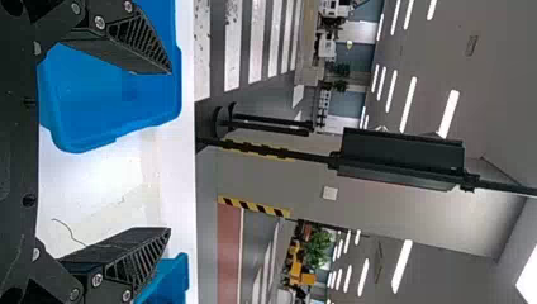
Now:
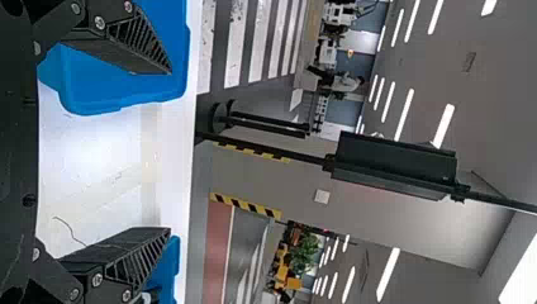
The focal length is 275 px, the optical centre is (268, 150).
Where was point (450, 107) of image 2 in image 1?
[454, 93]
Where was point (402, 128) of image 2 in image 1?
[407, 117]
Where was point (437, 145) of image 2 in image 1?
[443, 134]
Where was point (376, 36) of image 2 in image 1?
[375, 25]
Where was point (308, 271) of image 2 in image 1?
[322, 266]
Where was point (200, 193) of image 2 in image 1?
[206, 198]
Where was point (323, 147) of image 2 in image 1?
[328, 144]
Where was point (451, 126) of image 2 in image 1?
[456, 113]
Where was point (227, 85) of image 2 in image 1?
[227, 88]
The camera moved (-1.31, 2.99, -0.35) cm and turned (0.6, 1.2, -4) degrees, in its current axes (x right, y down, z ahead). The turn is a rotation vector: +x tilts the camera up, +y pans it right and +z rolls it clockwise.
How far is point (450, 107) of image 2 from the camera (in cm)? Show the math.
Match in image 1: (454, 93)
Lens distortion: small
With the camera's turn undone = (454, 93) rotated by (-0.6, -1.2, 4) degrees = (449, 109)
Shift in y = 109 - 107 = 2 px, too small to triangulate
Estimated depth ≈ 384.7 cm
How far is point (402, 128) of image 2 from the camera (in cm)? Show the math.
Match in image 1: (407, 117)
Lens distortion: small
With the camera's turn undone = (407, 117) rotated by (-0.6, -1.2, 4) degrees = (402, 130)
Shift in y = 130 - 128 = 2 px, too small to triangulate
Estimated depth ≈ 581.8 cm
